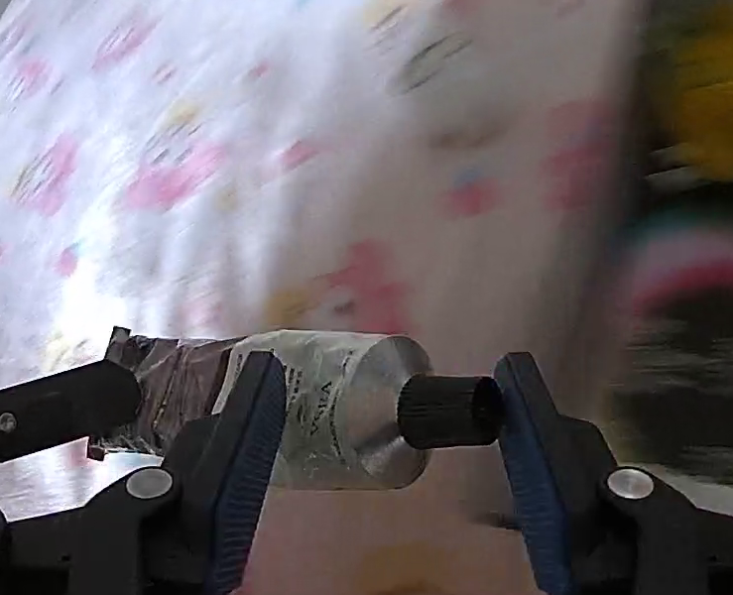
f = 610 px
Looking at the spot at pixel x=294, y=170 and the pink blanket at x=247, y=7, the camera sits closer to the spot at pixel x=294, y=170.
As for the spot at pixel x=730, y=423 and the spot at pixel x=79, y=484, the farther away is the spot at pixel x=79, y=484.
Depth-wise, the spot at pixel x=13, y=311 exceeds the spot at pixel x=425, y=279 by 4.9 inches.
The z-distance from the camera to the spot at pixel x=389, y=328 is 11.6 inches.
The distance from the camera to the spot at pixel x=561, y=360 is 9.9 inches.
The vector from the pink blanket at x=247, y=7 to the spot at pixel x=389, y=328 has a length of 12.7 inches.
